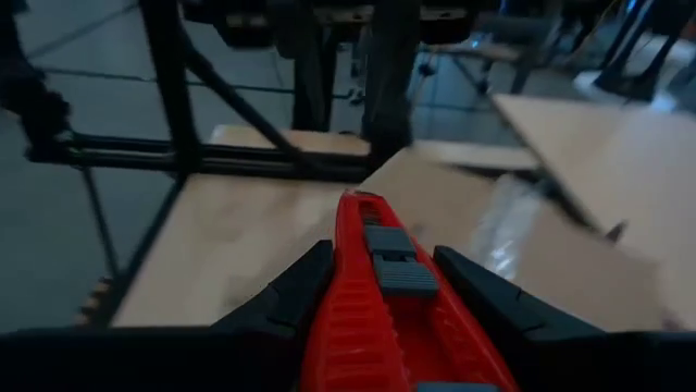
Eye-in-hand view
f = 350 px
Compare the depth of the surface at [678, 200] and the surface at [631, 35]. Which is farther?
Options: the surface at [678, 200] | the surface at [631, 35]
the surface at [631, 35]
From this vantage point, how far off is the red knife located at [374, 294]?
Options: 5 cm | 4 cm | 7 cm | 3 cm
7 cm
how far is it the surface at [631, 35] to the red knife located at [374, 294]
Options: 41 cm | 90 cm | 19 cm | 196 cm
196 cm
please estimate depth for the surface at [368, 319]
Options: 3 cm | 7 cm | 26 cm | 13 cm
7 cm
Work out how far the surface at [456, 330] is from the camera's viewpoint.
Options: 7 cm | 14 cm
7 cm
